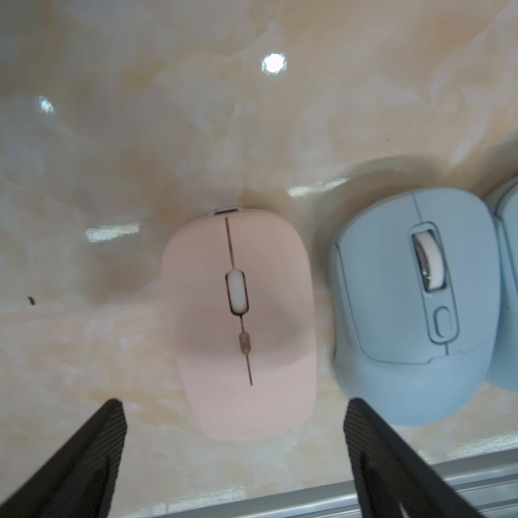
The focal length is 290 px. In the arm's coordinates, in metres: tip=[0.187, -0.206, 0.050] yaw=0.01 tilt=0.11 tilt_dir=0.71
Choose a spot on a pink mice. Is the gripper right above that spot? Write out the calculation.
Pink mice: at (236, 265)
Going straight down, the gripper lands at: (233, 369)
Error right in the picture ≈ 0.001 m
Error up in the picture ≈ 0.041 m
Picture right, in the arm's axes = (cos(yaw), sin(yaw)) = (cos(0.01), sin(0.01)) = (1.000, 0.010)
Picture up, in the arm's axes = (-sin(yaw), cos(yaw)) = (-0.010, 1.000)
Move = error right * picture right + error up * picture up = 0.001 * (1.000, 0.010) + 0.041 * (-0.010, 1.000) = (0.001, 0.041) m
Goal = tip + move = (0.187, -0.206) + (0.001, 0.041) = (0.188, -0.165) m
Length of the move = sqrt(0.001^2 + 0.041^2) = 0.041 m
Lined up (within 0.02 m)? 0.041 >= 0.02, so no
